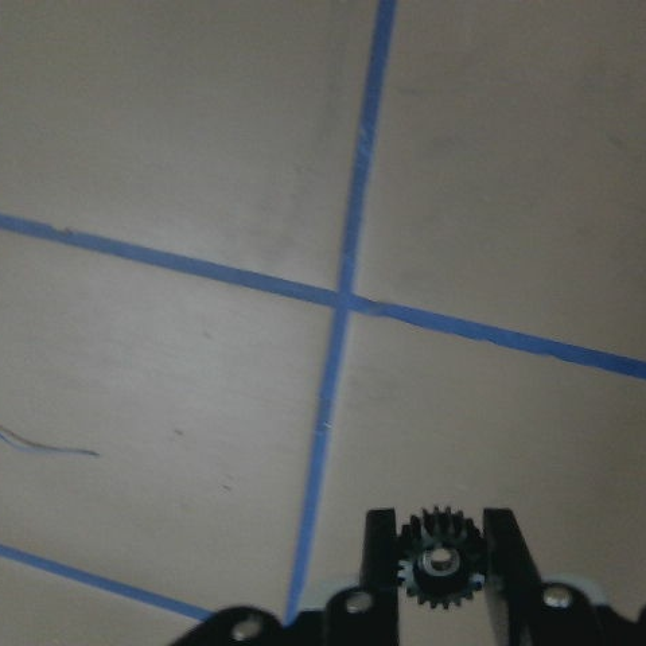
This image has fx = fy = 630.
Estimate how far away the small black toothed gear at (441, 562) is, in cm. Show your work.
Actual span ≈ 2.0 cm
Endpoints: (441, 512), (441, 604)
Span in pixels = 604 - 512 = 92 px
Depth = focal length · actual span / span in pixels = 630 · 2.0 / 92 = 13.7 cm
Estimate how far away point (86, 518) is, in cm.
43.6
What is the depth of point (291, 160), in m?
0.36
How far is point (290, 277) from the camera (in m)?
0.37
